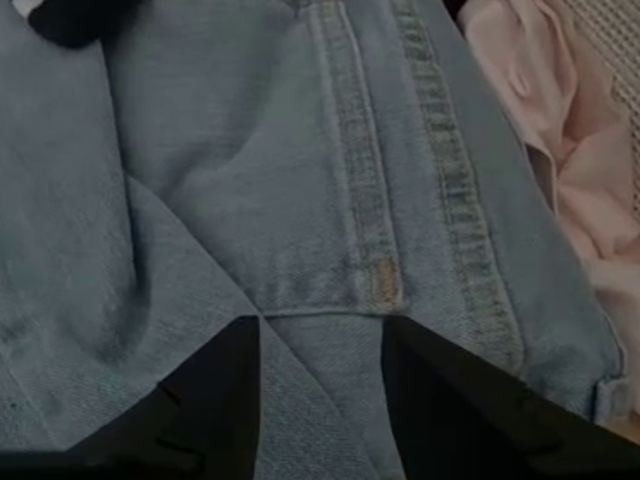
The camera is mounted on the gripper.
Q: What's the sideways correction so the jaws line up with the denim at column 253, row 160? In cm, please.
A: 1.5 cm to the left
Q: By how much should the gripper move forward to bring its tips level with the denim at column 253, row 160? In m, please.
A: 0.087 m
